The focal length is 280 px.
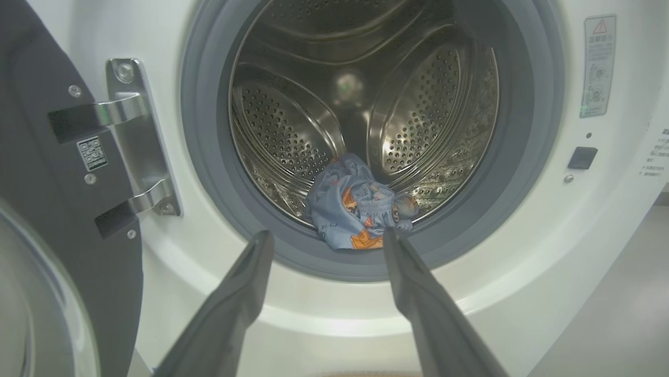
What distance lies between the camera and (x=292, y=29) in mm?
525

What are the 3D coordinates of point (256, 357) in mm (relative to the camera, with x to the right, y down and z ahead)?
(-106, 234, 363)

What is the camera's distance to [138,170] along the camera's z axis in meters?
0.23

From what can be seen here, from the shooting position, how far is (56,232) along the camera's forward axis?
0.543 ft

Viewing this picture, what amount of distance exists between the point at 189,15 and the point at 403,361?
1.519ft

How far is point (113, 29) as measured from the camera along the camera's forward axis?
20.6 centimetres

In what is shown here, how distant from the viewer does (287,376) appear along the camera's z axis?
38.8 cm

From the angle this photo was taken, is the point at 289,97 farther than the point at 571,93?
Yes

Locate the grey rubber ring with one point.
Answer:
(539, 131)

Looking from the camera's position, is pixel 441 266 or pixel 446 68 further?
pixel 446 68

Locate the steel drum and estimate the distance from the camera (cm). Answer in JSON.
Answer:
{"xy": [290, 120], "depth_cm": 60.4}

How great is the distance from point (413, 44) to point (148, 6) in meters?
0.46

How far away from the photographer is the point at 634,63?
21.6cm

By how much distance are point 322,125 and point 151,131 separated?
0.40m

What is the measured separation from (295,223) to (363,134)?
1.041ft

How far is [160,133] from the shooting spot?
9.49 inches

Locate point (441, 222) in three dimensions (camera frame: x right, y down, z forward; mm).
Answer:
(134, 42, 336)

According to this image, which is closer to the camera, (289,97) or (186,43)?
(186,43)

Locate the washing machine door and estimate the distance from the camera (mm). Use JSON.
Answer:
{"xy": [42, 187], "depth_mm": 157}

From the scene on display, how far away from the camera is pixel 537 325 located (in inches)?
13.66
